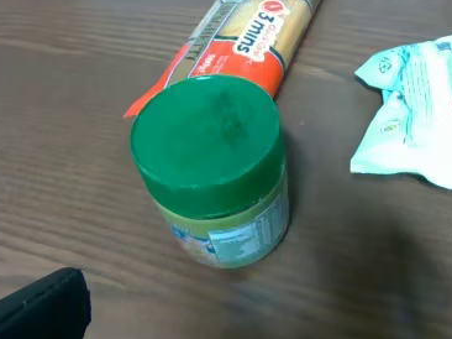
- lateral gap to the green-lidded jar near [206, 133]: left by 0.03 meters
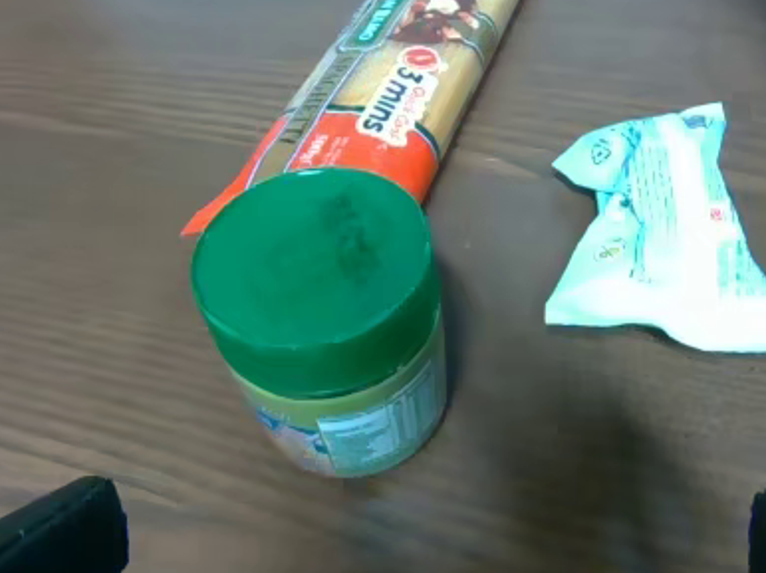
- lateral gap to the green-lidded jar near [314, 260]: left by 0.03 meters
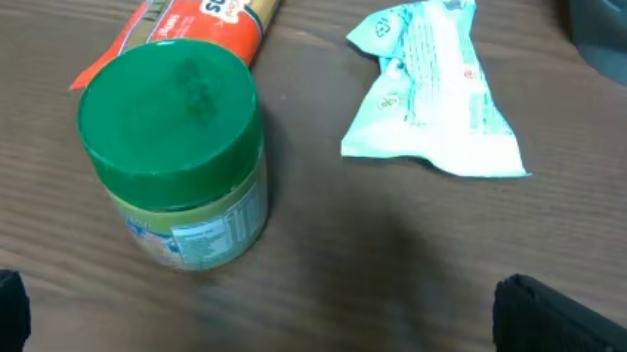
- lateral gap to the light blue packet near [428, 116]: right by 0.08 meters
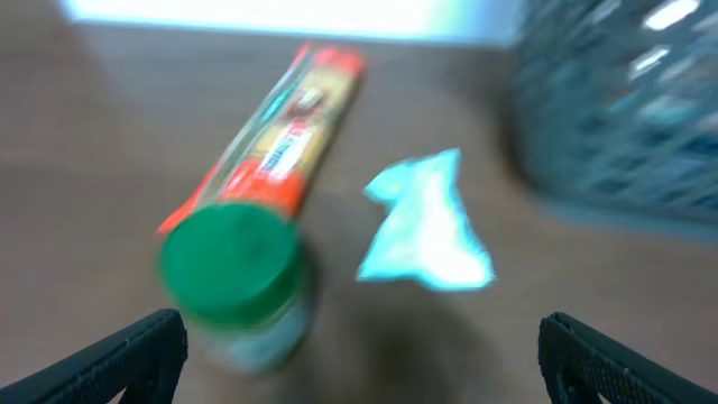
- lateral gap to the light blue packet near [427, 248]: right by 0.04 meters
